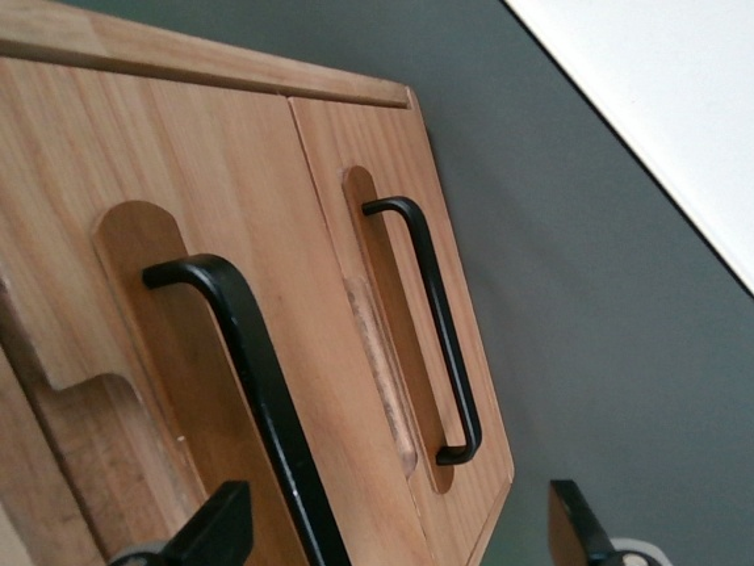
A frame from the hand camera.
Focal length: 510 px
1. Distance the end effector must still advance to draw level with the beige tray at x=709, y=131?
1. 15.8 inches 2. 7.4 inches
2.
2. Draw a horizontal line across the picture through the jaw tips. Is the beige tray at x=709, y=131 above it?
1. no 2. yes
2.
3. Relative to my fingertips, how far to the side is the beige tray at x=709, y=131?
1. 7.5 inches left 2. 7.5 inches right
2.
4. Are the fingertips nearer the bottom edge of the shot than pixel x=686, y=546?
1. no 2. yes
1.
